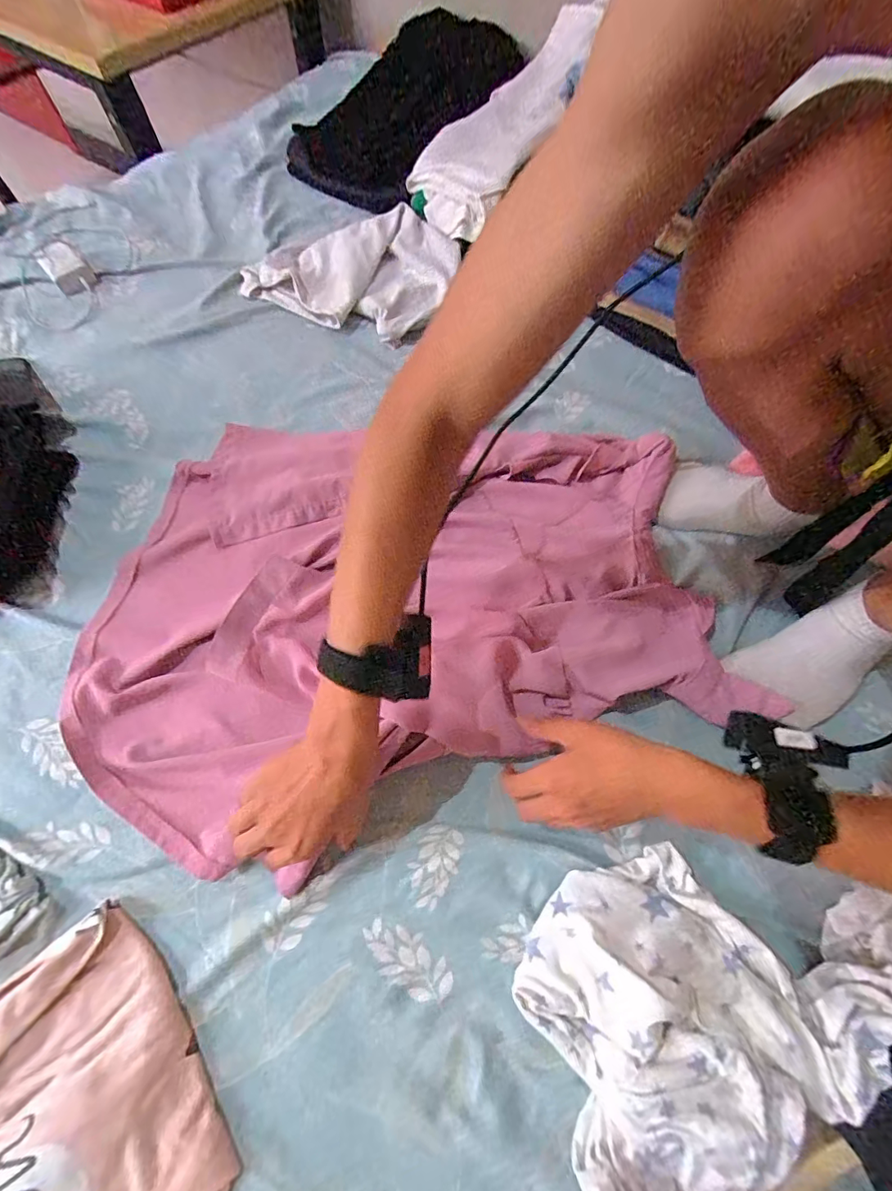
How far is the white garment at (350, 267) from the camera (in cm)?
69.9
